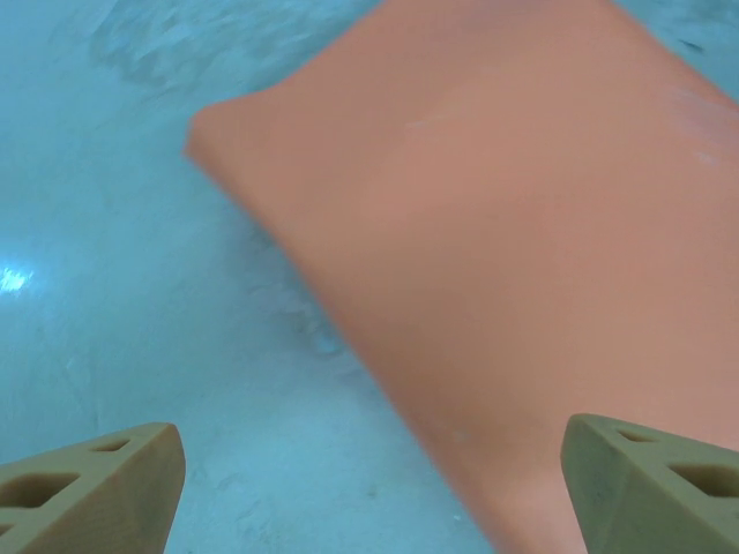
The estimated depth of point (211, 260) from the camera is 23 cm.
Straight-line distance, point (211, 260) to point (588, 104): 18 cm.
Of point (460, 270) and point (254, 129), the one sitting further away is point (254, 129).
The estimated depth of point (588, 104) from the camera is 16 cm.
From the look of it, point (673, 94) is 16 cm from the camera.
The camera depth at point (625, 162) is 15 cm.
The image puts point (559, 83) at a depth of 16 cm.
